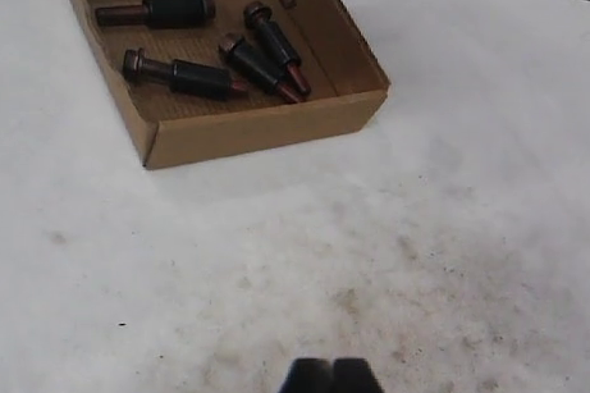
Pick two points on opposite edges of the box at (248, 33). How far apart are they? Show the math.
Actual size ≈ 16.6 cm
Endpoints: (97, 61), (349, 15)
Size in the image = √((349 − 97)² + (61 − 15)²) = 256 px
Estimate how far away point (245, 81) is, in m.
0.407
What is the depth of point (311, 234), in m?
0.366
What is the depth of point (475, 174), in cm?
44.4
